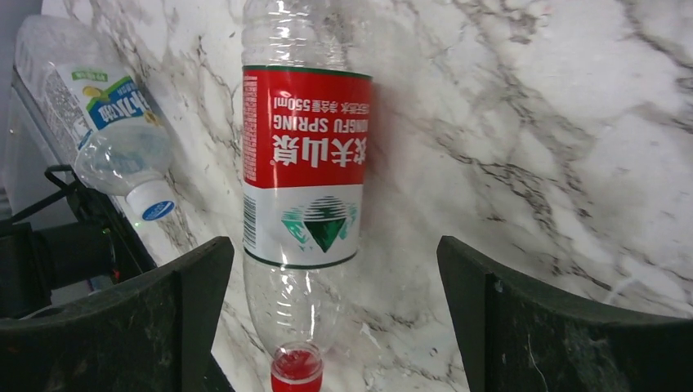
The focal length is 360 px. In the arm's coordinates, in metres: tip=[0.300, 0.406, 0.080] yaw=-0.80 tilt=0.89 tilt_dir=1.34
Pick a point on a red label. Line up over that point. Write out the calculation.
Red label: at (306, 105)
Spot straight below the gripper: (396, 216)
Offset right in the image ≈ -0.015 m
Offset up in the image ≈ 0.056 m
Image right, in the arm's axes = (cos(yaw), sin(yaw)) = (cos(-0.80), sin(-0.80)) = (0.697, -0.717)
Image up, in the arm's axes = (-sin(yaw), cos(yaw)) = (0.717, 0.697)
Move = offset right · image right + offset up · image up = -0.015 · (0.697, -0.717) + 0.056 · (0.717, 0.697) = (0.030, 0.050) m
Goal = tip + move = (0.300, 0.406) + (0.030, 0.050) = (0.330, 0.456) m
Length of the move = √(0.030² + 0.050²) = 0.058 m
Lined up already (within 0.02 m)? 0.058 ≥ 0.02, so no
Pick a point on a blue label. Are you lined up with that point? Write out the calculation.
Blue label: at (157, 211)
Spot straight below the gripper: (396, 216)
Offset right in the image ≈ -0.185 m
Offset up in the image ≈ -0.011 m
Image right, in the arm's axes = (cos(yaw), sin(yaw)) = (cos(-0.80), sin(-0.80)) = (0.697, -0.717)
Image up, in the arm's axes = (-sin(yaw), cos(yaw)) = (0.717, 0.697)
Move = offset right · image right + offset up · image up = -0.185 · (0.697, -0.717) + (-0.011) · (0.717, 0.697) = (-0.137, 0.125) m
Goal = tip + move = (0.300, 0.406) + (-0.137, 0.125) = (0.163, 0.531) m
Length of the move = √((-0.137)² + 0.125²) = 0.185 m
Lined up (within 0.02 m)? 0.185 ≥ 0.02, so no
